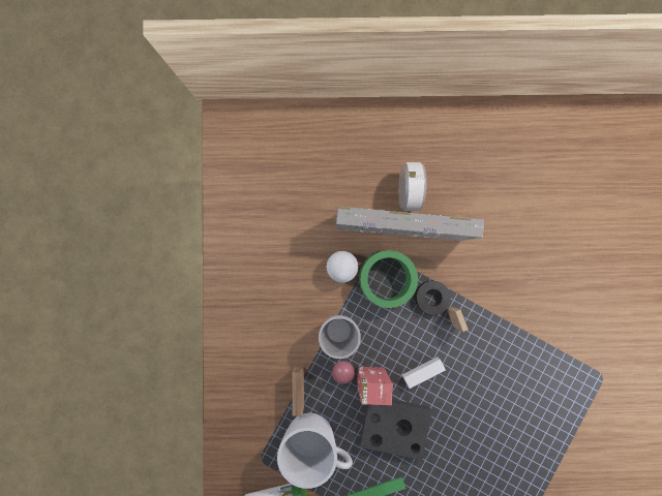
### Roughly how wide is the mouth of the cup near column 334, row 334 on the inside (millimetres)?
63

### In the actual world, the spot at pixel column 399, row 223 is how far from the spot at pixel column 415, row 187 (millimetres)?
76

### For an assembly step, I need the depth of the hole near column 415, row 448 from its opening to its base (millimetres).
17

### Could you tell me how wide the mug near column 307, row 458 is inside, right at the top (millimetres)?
88

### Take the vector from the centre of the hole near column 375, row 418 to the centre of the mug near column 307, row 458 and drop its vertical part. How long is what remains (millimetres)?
125

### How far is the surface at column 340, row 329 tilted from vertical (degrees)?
90

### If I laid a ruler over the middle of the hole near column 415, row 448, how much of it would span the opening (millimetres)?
18

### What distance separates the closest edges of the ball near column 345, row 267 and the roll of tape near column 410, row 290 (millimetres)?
6

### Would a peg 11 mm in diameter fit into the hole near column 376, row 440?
yes

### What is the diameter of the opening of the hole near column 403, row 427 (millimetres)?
30

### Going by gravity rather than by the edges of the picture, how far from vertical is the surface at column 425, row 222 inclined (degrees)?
90

